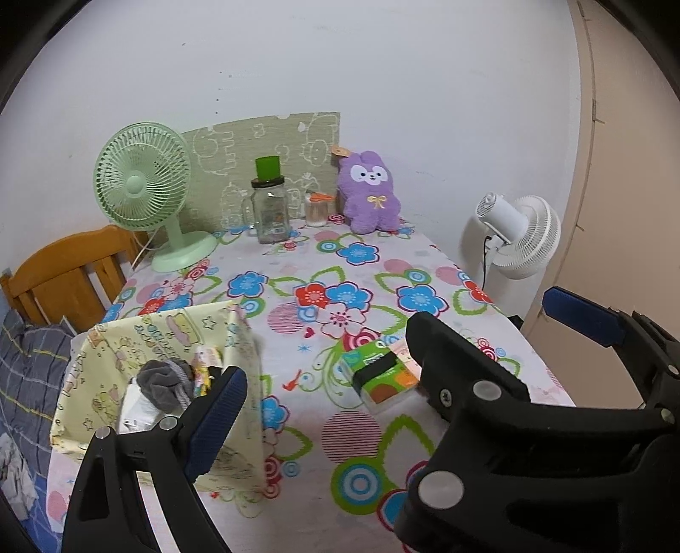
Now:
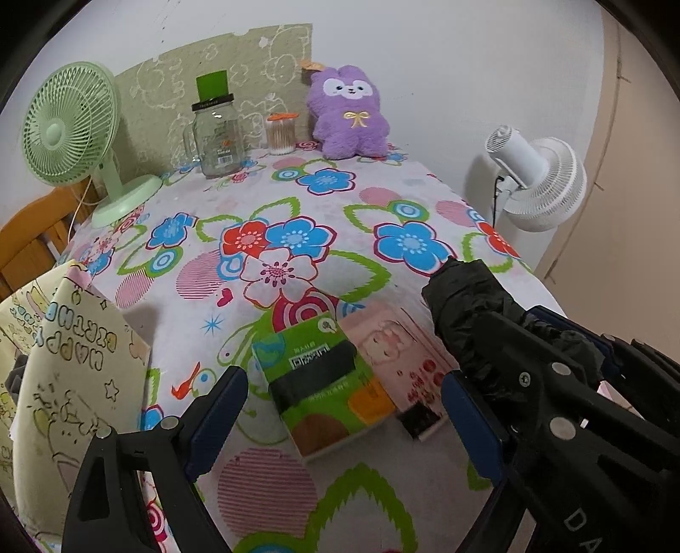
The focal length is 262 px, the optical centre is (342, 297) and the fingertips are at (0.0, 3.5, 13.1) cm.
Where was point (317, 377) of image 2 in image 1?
[379, 368]
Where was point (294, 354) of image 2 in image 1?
[365, 358]
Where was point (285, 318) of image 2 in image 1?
[351, 344]
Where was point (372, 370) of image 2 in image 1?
[405, 364]
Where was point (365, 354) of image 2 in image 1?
[400, 358]
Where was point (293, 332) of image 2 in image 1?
[363, 348]
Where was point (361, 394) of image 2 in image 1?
[401, 374]
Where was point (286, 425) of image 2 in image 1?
[366, 391]
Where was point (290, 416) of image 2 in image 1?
[367, 386]
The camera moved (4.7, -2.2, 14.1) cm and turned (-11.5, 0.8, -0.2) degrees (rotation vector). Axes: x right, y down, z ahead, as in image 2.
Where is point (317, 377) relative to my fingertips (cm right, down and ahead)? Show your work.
In image 1: (379, 368)
Lens distortion: small
Corrected for the turn = (379, 368) rotated by (11.5, -0.8, 0.2) degrees = (374, 314)
Parallax in y = 314 - 377 = -63 px
Pixels from centre = 314 - 297 = 17 px
Depth = (focal length × move down - pixels from centre × move ahead) / parallax = (262 × (-2.2) - 17 × 14.1) / (-63) = (-576.4 - 239.7) / (-63) = -816.1 / (-63) = 13.0 cm
Right of the camera = (x - centre x) × depth / focal length = (317 - 342) × 13.0 / 262 = -1.2 cm
Down from the camera = (y - centre y) × depth / focal length = (377 - 297) × 13.0 / 262 = 4.0 cm
Offset = (right, down, depth) - fingertips = (-1.2, 4.0, 13.0) - (0.0, 3.5, 13.1) = (-1.2, 0.5, -0.1) cm
Between the fingers? yes
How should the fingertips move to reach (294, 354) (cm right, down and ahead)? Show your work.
In image 1: (365, 358)
Lens distortion: small
Corrected for the turn = (365, 358) rotated by (11.5, -0.8, 0.2) degrees = (361, 304)
Parallax in x = 361 - 294 = 67 px
Pixels from centre = 361 - 342 = 19 px
Depth = (focal length × move right - pixels from centre × move ahead) / parallax = (262 × 4.7 - 19 × 14.1) / 67 = (1231.4 - 267.9) / 67 = 963.5 / 67 = 14.4 cm
Right of the camera ≈ -2.7 cm
Down from the camera ≈ 3.3 cm
Offset = (right, down, depth) - fingertips = (-2.7, 3.3, 14.4) - (0.0, 3.5, 13.1) = (-2.7, -0.2, 1.3) cm
Between the fingers? maybe
